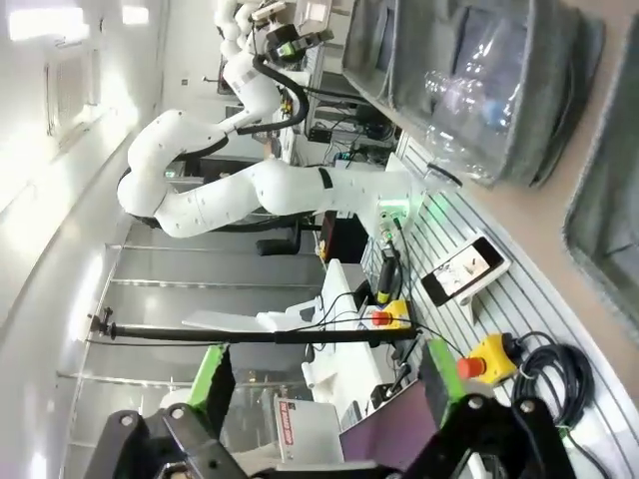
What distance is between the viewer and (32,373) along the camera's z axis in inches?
73.62

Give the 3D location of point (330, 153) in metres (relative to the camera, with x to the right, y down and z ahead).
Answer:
(0.083, -0.694, 2.604)

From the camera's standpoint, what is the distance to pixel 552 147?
12.29 inches

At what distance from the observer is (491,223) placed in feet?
2.065

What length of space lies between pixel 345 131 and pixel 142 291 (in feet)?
8.809

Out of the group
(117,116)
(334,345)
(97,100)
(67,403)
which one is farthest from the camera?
(117,116)

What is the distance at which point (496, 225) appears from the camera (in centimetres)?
61.6

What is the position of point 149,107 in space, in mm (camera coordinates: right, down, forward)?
(-2313, -1896, 4264)

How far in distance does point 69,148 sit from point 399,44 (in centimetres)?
297.3

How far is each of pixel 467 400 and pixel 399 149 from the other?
3.236ft

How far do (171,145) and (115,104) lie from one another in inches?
130.77

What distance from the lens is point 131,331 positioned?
21.04 inches

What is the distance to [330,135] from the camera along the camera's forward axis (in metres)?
2.492

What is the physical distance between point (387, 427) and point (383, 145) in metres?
2.153

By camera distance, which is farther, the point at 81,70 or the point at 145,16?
the point at 145,16

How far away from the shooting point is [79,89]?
2.389 metres

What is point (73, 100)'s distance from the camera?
2.339 meters

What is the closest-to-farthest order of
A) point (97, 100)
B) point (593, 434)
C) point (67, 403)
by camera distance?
point (593, 434) < point (67, 403) < point (97, 100)

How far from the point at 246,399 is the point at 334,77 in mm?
2792

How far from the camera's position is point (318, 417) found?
1.045m

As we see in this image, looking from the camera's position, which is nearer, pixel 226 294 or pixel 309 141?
pixel 309 141

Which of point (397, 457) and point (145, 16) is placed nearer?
point (397, 457)

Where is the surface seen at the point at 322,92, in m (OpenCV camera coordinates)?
(0.021, -1.008, 2.203)
